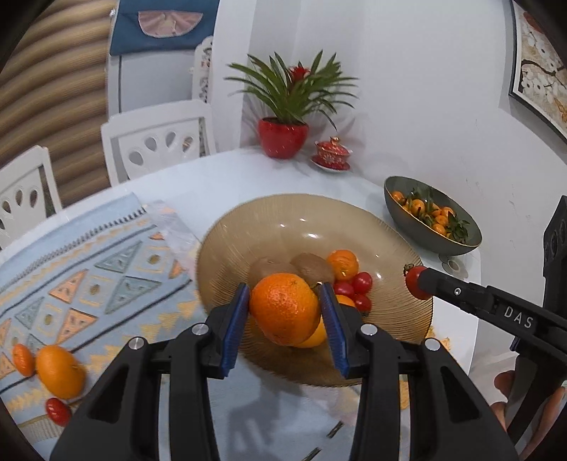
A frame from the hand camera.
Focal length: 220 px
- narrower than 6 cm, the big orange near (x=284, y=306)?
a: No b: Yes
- b
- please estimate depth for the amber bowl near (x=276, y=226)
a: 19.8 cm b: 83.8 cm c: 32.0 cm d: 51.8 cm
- c
